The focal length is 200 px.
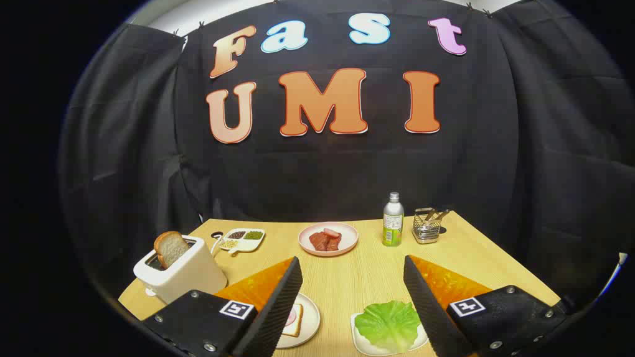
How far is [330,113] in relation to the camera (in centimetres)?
80.5

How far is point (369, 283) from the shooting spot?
43.9cm

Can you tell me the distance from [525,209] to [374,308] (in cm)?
85.4

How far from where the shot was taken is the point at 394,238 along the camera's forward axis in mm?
571

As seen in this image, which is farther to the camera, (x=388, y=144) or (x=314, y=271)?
(x=388, y=144)

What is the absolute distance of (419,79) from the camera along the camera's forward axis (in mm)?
672

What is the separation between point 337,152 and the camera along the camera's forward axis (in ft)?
2.79

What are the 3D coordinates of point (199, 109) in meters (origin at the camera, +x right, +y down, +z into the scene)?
(-0.687, -0.435, 0.953)

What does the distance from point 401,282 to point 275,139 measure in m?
0.80

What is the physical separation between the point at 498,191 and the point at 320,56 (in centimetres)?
107.8

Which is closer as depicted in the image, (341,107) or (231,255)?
(231,255)

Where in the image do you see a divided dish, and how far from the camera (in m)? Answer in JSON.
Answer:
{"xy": [241, 239], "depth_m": 0.675}

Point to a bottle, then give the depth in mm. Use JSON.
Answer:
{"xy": [393, 219], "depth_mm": 556}

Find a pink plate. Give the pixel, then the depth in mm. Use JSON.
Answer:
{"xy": [349, 239], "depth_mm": 659}

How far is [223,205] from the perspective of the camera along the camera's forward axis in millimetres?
1099

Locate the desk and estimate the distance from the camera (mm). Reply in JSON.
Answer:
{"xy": [347, 280], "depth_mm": 463}

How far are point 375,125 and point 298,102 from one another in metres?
0.35

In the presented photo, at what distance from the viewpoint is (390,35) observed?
0.64 metres

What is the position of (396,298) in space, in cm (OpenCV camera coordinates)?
(16.7, 32.1, 36.8)

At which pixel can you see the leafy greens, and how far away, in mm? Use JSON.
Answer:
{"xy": [388, 324], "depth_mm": 284}

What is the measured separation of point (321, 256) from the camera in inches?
23.11

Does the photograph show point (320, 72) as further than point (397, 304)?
Yes

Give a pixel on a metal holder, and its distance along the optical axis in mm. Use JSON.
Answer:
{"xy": [427, 226], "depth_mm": 555}
